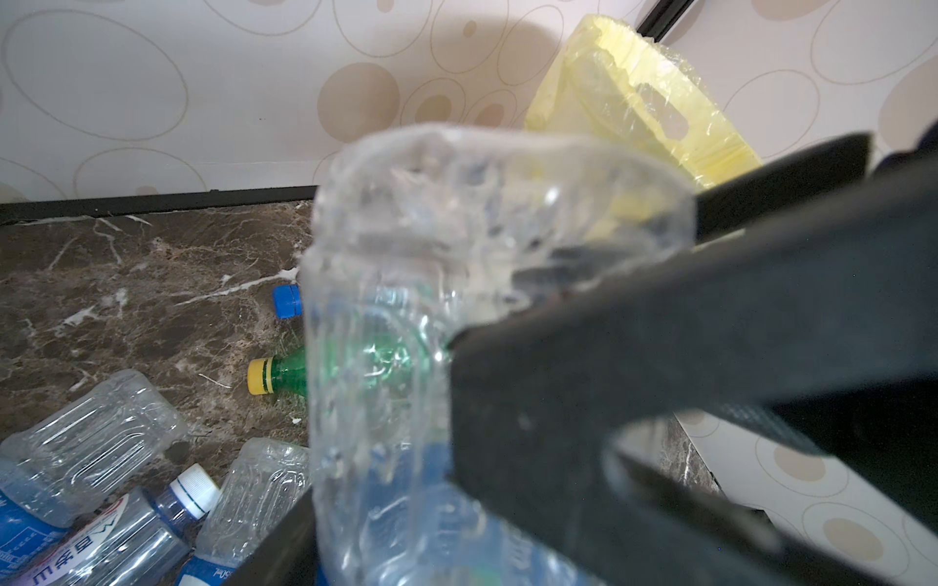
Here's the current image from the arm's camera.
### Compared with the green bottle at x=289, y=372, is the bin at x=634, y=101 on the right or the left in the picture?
Right

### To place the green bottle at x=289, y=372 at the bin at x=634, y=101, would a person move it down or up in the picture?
Up

